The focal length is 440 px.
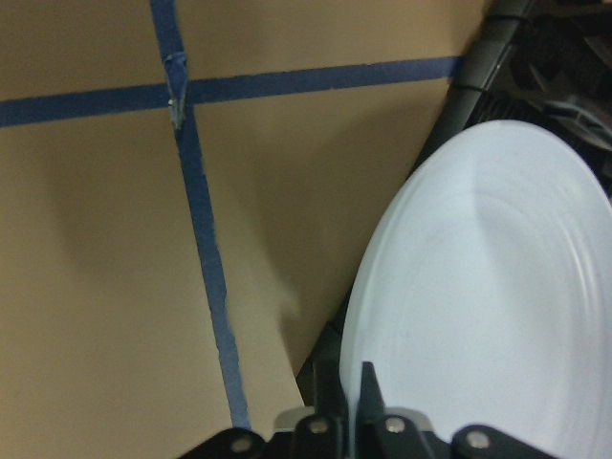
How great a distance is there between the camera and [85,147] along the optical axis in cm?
18.2

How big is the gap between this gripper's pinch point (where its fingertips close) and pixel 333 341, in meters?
0.068

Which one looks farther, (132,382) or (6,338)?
(132,382)

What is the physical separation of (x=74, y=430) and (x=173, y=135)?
0.152 m

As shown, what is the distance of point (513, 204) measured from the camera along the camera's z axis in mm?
221

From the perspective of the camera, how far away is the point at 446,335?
0.214 meters

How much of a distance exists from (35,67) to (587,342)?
0.974 ft

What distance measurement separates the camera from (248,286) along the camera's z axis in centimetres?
22.0

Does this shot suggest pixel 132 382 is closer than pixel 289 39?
No

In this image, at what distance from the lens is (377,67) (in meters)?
0.206

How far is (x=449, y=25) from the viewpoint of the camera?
0.210m

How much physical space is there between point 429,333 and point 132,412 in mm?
153

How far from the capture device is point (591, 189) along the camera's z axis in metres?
0.220

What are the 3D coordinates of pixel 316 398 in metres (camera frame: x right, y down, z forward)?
(0.002, 0.051, 0.134)

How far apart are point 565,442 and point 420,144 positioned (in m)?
0.167

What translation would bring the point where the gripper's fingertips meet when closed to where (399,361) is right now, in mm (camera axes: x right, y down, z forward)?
(30, 4, 49)

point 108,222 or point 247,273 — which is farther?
point 247,273

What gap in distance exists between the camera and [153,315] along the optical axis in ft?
0.691

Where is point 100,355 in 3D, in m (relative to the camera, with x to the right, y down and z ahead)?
(-0.098, 0.058, 0.209)

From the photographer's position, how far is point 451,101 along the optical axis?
21.5 centimetres

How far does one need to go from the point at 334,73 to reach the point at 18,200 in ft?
0.475

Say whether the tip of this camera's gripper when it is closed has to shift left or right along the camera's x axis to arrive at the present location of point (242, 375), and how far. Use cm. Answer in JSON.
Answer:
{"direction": "left", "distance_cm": 4.7}

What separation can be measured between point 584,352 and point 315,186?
17.4 centimetres

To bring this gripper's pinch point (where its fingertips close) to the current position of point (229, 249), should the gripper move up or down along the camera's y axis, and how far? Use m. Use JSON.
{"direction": "up", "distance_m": 0.049}

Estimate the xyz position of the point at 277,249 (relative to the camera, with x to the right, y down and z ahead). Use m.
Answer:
(-0.015, 0.009, 0.219)
